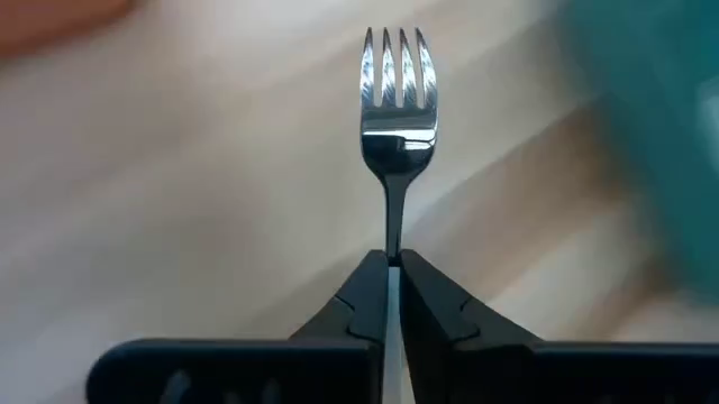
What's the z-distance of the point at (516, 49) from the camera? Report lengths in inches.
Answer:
It's roughly 6.0 in from the lens.
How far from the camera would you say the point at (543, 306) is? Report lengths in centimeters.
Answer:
Its depth is about 13.5 cm.
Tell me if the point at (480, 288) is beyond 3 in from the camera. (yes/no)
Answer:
yes
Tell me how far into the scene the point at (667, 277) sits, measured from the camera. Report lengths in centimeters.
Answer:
I'd say 14.9 cm.
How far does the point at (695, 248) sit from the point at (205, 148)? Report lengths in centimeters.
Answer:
About 19.9 cm.
